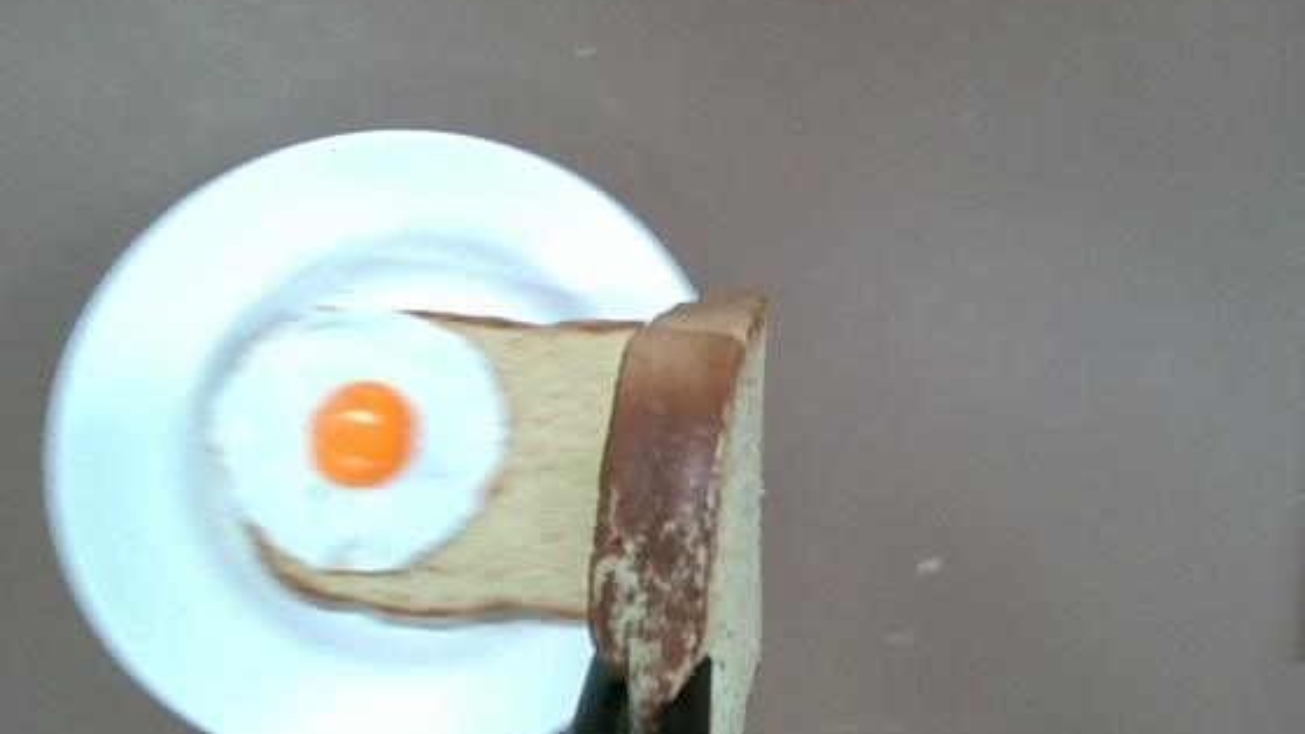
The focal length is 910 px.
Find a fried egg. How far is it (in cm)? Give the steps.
Location: (360, 422)
Edge pixels: (210, 440), (504, 440)
Apparent span = 504 - 210 = 294 px
Real span ~ 9.5 cm
Distance from the camera = focal length * real span / apparent span = 910 * 9.5 / 294 = 29.4 cm
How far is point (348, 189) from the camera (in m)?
0.310
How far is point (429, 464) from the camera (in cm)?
31.6
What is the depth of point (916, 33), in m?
0.446
